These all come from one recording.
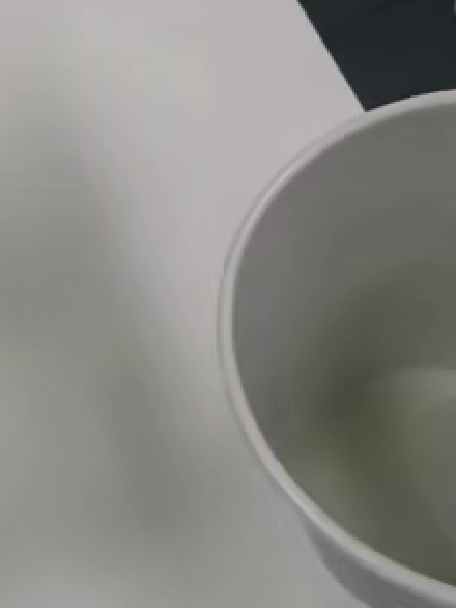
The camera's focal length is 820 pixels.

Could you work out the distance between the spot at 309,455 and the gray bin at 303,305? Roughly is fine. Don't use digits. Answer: one hundred twenty-six millimetres
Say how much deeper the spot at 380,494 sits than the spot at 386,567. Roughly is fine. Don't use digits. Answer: two hundred thirty-seven millimetres
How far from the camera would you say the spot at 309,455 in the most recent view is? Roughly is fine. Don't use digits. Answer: four hundred ninety-six millimetres
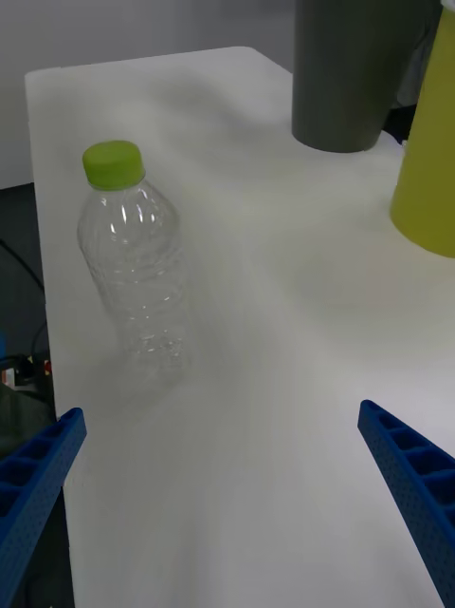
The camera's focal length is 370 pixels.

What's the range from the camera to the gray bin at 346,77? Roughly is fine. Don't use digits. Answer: five hundred thirty-two millimetres
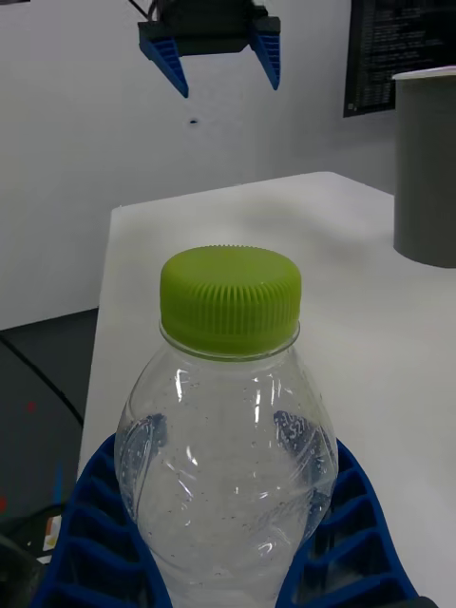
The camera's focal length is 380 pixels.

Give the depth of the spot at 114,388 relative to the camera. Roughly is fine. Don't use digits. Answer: three hundred sixty-three millimetres
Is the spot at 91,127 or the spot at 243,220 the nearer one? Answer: the spot at 243,220
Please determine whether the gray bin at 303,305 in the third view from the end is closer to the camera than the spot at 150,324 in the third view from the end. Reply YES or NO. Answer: YES
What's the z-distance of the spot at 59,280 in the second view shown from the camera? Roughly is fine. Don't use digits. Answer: four hundred nineteen millimetres
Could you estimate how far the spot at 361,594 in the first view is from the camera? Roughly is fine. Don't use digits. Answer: four hundred sixty-two millimetres
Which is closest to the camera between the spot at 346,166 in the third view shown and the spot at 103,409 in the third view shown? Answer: the spot at 103,409 in the third view shown
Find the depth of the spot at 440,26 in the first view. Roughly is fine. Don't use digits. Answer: one thousand six hundred sixty-four millimetres
